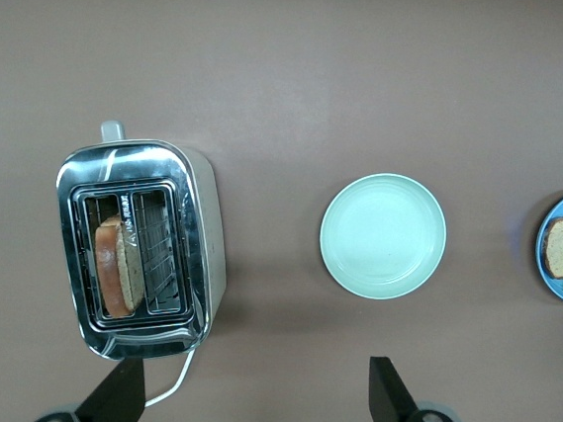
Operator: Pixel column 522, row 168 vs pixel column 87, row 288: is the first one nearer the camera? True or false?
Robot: False
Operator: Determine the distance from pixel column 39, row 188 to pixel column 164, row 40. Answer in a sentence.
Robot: I get 29.8 centimetres.
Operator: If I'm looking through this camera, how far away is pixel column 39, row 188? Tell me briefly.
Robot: Roughly 59.0 centimetres.
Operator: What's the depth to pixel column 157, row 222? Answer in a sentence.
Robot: I'd estimate 48.0 centimetres.
